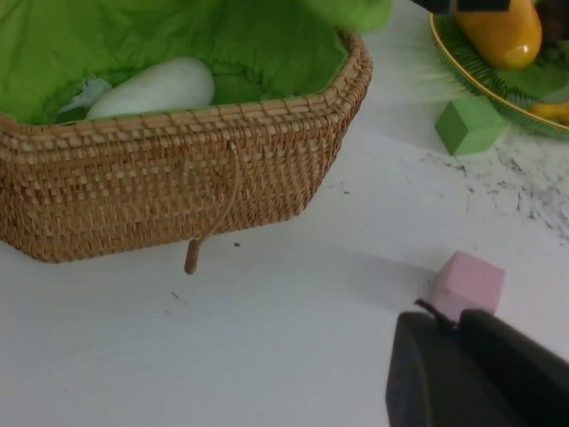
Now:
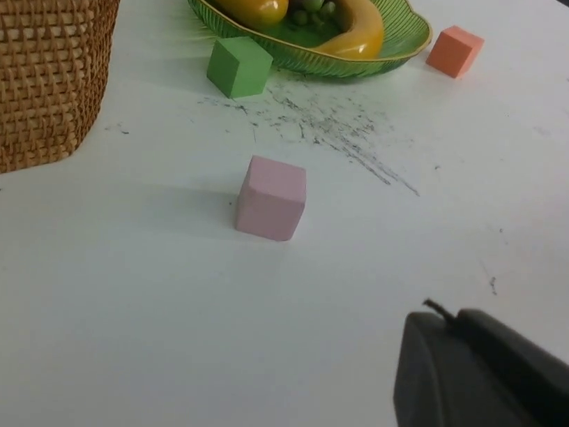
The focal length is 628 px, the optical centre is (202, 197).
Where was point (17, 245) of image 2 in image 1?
[248, 303]
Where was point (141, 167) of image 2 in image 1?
[355, 234]
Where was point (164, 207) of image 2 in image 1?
[368, 280]
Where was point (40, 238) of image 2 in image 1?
[266, 298]
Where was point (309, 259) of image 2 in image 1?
hidden
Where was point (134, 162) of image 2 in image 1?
[350, 229]
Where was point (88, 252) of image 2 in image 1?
[301, 317]
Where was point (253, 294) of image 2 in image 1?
hidden
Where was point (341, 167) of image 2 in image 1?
[549, 250]
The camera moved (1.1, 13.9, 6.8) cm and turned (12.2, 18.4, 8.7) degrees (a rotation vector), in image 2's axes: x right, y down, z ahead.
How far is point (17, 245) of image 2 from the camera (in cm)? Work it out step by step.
Same point in image 1: (248, 303)
Lens distortion: small
Without the rotation = (248, 303) rotated by (-12.2, -18.4, -8.7) degrees = (68, 460)
Disparity in y = 460 − 245 = 215 px
Pixels from centre = 460 − 197 = 263 px
Depth = (focal length × move down − pixels from centre × move ahead) / disparity = (628 × 13.9 − 263 × 6.8) / 215 = (8729.2 − 1788.4) / 215 = 6940.8 / 215 = 32.3 cm
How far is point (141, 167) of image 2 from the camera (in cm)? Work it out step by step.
Same point in image 1: (355, 234)
Lens distortion: small
Without the rotation = (355, 234) rotated by (-12.2, -18.4, -8.7) degrees = (166, 361)
Disparity in y = 361 − 167 = 194 px
Pixels from centre = 361 − 197 = 164 px
Depth = (focal length × move down − pixels from centre × move ahead) / disparity = (628 × 13.9 − 164 × 6.8) / 194 = (8729.2 − 1115.2) / 194 = 7614 / 194 = 39.2 cm
